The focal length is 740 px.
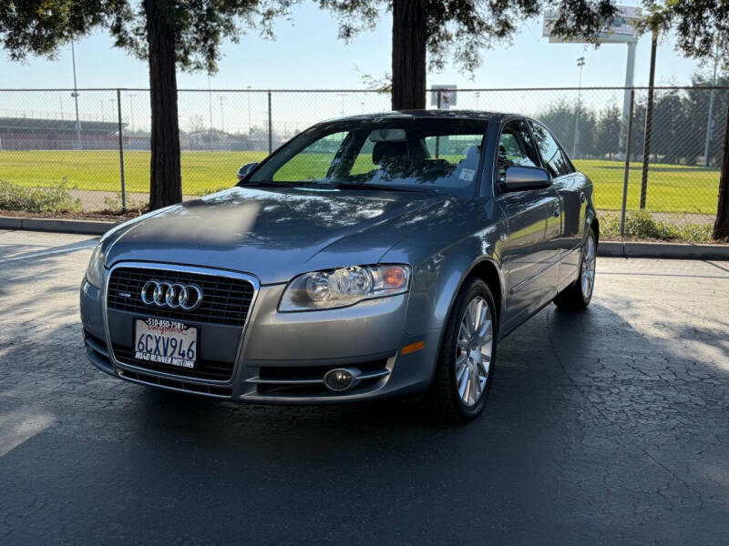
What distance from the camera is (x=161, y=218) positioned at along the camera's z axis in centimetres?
396

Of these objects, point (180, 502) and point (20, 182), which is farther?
point (20, 182)

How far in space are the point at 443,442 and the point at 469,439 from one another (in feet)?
0.48

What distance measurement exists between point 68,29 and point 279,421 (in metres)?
11.7

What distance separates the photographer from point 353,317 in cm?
319

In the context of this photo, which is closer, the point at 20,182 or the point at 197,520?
the point at 197,520

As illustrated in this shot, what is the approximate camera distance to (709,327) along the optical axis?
6.02 metres

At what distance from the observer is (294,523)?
9.24 ft

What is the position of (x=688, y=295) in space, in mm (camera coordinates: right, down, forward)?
(3199, 220, 7312)

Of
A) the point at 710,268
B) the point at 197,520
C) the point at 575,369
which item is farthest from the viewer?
the point at 710,268

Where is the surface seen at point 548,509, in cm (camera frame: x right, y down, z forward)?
(73, 94, 295)

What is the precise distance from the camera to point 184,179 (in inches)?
1021

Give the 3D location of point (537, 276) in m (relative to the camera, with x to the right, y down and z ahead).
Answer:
(1.14, 0.02, 4.89)

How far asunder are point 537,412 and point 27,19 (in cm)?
1225

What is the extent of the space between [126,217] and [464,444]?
10130 millimetres

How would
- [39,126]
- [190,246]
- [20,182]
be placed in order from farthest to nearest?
[20,182]
[39,126]
[190,246]

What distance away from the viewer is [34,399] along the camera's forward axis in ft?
13.6

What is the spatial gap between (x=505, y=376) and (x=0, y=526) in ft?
9.80

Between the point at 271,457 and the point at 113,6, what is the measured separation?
37.7 feet

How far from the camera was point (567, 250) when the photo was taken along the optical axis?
223 inches

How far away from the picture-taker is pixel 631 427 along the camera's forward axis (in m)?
3.84

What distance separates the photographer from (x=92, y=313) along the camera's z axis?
12.0ft

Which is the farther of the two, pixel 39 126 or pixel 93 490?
pixel 39 126
